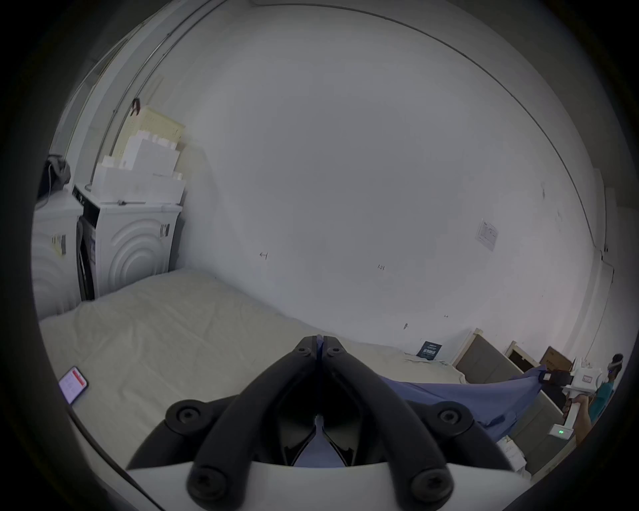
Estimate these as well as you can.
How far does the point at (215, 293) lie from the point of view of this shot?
90.3 cm or so.
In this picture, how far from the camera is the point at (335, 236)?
Roughly 102.8 cm.
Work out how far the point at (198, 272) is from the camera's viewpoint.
Around 101.1 cm.
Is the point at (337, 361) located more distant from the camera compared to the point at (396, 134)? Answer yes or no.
No
